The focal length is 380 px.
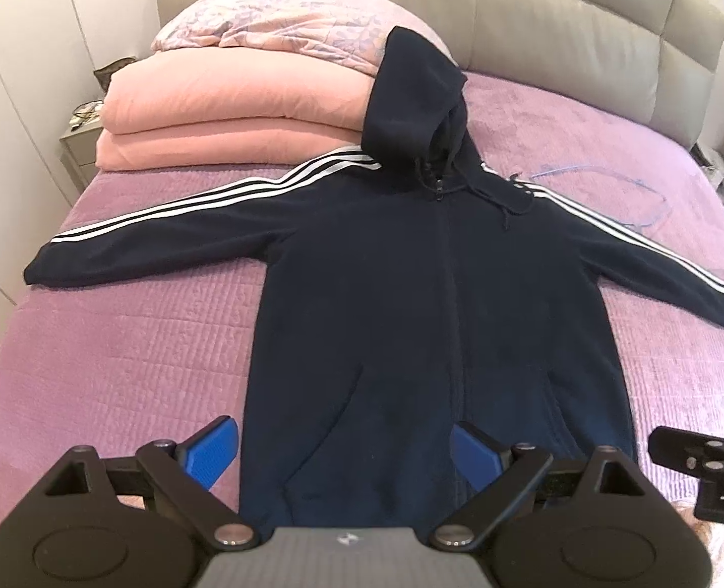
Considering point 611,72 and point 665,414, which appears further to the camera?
point 611,72

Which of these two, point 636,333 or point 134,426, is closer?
point 134,426

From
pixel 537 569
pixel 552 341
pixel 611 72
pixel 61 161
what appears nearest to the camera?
pixel 537 569

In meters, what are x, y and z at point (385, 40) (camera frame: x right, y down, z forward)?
(0.048, -0.503, 0.623)

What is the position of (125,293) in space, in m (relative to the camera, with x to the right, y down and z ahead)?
(-0.359, -0.011, 0.498)

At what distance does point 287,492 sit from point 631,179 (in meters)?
0.984

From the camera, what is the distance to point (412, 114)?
591 millimetres

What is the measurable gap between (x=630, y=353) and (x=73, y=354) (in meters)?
0.834

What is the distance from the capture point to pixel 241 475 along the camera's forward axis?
1.106 feet

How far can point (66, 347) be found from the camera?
0.440m

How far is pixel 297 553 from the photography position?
52 mm

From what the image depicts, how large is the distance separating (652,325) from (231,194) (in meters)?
0.736

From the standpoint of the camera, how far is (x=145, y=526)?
2.06 inches

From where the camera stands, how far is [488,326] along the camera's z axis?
0.463m

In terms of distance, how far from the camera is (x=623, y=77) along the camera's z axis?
0.828 meters

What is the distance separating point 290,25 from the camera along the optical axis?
0.592m

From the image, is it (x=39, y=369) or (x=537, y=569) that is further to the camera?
(x=39, y=369)

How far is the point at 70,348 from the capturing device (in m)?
0.441

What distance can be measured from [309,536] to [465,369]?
393 millimetres

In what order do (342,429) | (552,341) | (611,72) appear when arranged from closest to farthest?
1. (342,429)
2. (552,341)
3. (611,72)

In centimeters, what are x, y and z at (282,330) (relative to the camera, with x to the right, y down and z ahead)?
(-9.5, 4.3, 44.5)

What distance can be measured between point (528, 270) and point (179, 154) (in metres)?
0.661

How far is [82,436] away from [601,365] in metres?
0.692
